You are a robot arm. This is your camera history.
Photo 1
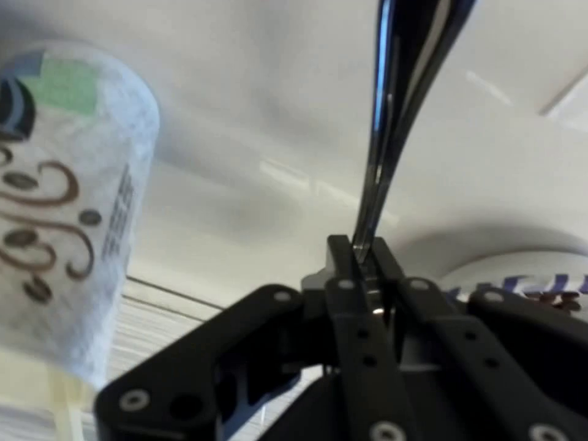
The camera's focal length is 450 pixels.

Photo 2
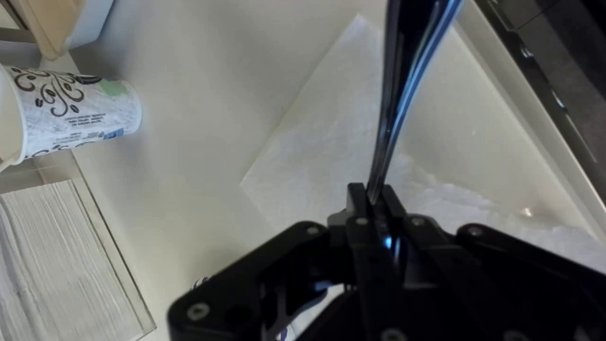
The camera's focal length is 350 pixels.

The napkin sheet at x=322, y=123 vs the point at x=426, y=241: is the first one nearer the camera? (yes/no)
no
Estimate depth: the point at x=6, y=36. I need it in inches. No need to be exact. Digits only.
17
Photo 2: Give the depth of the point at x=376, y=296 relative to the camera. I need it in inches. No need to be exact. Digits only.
3
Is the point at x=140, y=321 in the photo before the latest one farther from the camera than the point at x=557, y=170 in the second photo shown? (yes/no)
yes
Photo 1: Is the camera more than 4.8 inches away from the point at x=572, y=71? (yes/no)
yes
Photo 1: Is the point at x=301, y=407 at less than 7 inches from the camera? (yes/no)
yes
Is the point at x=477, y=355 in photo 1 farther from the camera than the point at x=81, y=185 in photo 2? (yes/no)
no
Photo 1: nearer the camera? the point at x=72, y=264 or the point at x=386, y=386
point at x=386, y=386
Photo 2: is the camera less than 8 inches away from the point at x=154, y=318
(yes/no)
no
